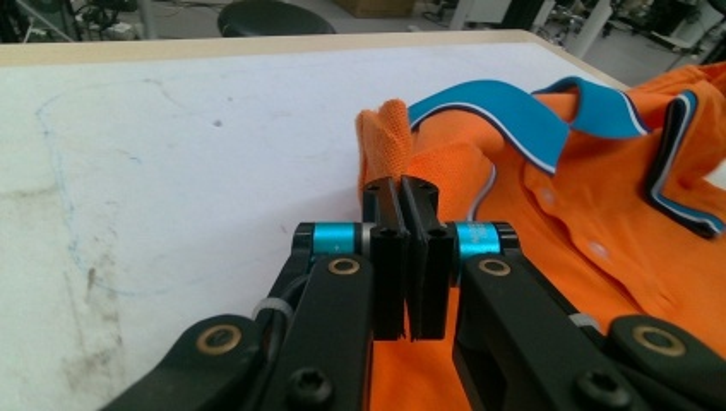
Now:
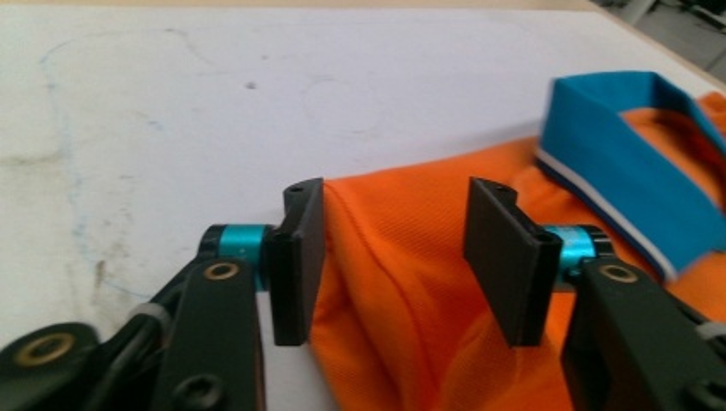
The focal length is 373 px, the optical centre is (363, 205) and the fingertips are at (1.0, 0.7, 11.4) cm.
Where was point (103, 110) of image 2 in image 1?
[91, 150]
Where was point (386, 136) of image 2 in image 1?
[333, 159]
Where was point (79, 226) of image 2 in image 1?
[73, 243]
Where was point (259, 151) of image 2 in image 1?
[224, 176]
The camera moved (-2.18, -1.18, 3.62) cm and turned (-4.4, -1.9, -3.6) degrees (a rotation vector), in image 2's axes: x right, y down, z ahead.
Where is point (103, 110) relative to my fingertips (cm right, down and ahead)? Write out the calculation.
Match in image 1: (91, 150)
Lens distortion: small
Without the rotation = (91, 150) rotated by (4.4, 1.9, 3.6) degrees = (110, 105)
Parallax in x = 110 − 103 = 7 px, too small to triangulate
Depth by eye ≈ 17.4 cm
Right of the camera ≈ -12.3 cm
Down from the camera ≈ -4.5 cm
Offset = (right, down, depth) − fingertips = (-12.3, -4.5, 17.4) − (1.0, 0.7, 11.4) = (-13.3, -5.2, 6.0) cm
Would the fingertips close on that exact spot? no
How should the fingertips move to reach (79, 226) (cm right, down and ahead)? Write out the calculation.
Match in image 1: (73, 243)
Lens distortion: small
Without the rotation = (73, 243) rotated by (4.4, 1.9, 3.6) degrees = (92, 196)
Parallax in y = 196 − 226 = -30 px
Pixels from centre = 196 − 205 = -9 px
Depth = (focal length × move down − pixels from centre × move ahead) ÷ parallax = (373 × (-1.18) − (-9) × 3.62) ÷ (-30) = (-440.14 − (-32.58)) ÷ (-30) = -407.56 ÷ (-30) = 13.6 cm
Right of the camera = (x − centre x) × depth ÷ focal length = (79 − 363) × 13.6 ÷ 373 = -10.4 cm
Down from the camera = (y − centre y) × depth ÷ focal length = (226 − 205) × 13.6 ÷ 373 = 0.8 cm
Offset = (right, down, depth) − fingertips = (-10.4, 0.8, 13.6) − (1.0, 0.7, 11.4) = (-11.4, 0.1, 2.2) cm
Would the fingertips close on that exact spot? no
